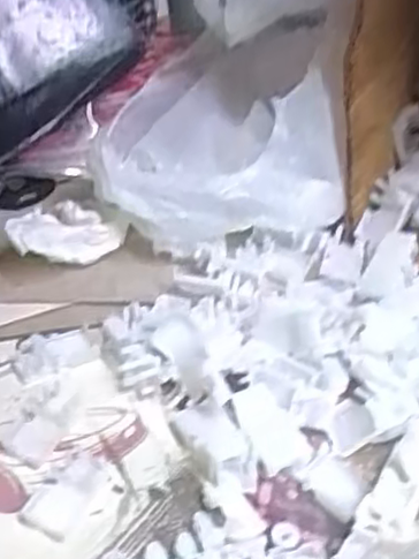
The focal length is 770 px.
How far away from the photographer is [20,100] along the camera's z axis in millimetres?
520

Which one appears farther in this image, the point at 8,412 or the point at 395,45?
the point at 395,45

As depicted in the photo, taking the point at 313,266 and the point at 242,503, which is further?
the point at 313,266

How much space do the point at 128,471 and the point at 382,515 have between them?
0.401ft

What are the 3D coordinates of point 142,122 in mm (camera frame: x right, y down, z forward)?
(-43, -99, 502)

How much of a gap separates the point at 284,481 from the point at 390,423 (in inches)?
2.29

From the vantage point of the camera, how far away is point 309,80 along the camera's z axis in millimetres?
435

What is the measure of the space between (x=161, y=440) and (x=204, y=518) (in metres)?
0.05

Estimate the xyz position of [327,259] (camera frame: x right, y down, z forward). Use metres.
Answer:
(0.071, -0.011, 0.473)

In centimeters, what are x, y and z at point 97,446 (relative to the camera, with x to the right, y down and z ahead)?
(-5.7, 8.4, 38.1)

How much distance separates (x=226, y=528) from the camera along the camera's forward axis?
1.136ft

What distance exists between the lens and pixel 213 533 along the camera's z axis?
344 mm

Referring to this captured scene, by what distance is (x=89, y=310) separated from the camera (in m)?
0.45

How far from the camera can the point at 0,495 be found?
0.36 m

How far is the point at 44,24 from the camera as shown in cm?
51.1

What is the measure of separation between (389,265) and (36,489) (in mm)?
238

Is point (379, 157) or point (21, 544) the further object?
point (379, 157)

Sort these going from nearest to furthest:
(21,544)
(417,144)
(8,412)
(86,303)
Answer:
1. (21,544)
2. (8,412)
3. (86,303)
4. (417,144)

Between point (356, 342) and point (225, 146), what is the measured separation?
147 mm

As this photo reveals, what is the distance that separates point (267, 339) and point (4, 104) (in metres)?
0.25

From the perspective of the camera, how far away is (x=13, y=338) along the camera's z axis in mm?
431

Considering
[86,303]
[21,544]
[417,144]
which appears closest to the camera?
[21,544]

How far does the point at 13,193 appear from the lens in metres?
0.51
